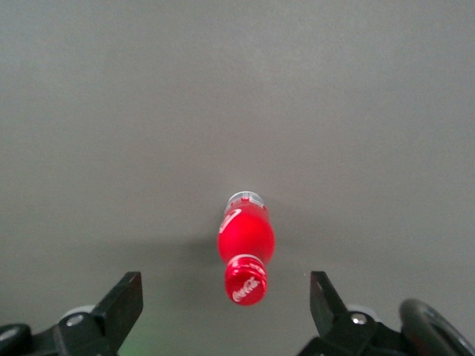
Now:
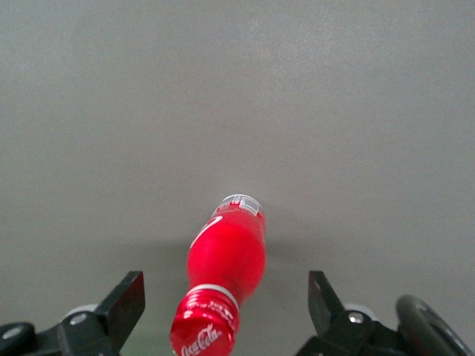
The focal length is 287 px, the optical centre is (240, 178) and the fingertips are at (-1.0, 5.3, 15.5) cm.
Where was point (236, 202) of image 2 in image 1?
[246, 198]
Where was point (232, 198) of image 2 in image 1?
[241, 194]
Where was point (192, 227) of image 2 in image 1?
[200, 223]
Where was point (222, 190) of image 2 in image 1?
[228, 189]
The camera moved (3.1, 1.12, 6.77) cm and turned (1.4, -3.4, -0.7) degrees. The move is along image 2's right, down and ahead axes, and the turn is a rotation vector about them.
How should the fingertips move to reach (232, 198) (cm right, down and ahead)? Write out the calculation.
Match in image 1: (241, 194)
Lens distortion: small
Without the rotation = (241, 194) rotated by (-1.4, 3.4, 0.7) degrees = (258, 201)
Parallax in x = 258 - 232 = 26 px
Pixels from centre = 258 - 240 = 18 px
Depth = (focal length × move right - pixels from centre × move ahead) / parallax = (287 × 3.1 - 18 × 6.77) / 26 = (889.7 - 121.86) / 26 = 767.84 / 26 = 29.5 cm
Right of the camera = (x - centre x) × depth / focal length = (232 - 240) × 29.5 / 287 = -0.8 cm
Down from the camera = (y - centre y) × depth / focal length = (198 - 178) × 29.5 / 287 = 2.1 cm
Offset = (right, down, depth) - fingertips = (-0.8, 2.1, 29.5) - (-1.0, 5.3, 15.5) = (0.2, -3.2, 14.0) cm
Between the fingers? no
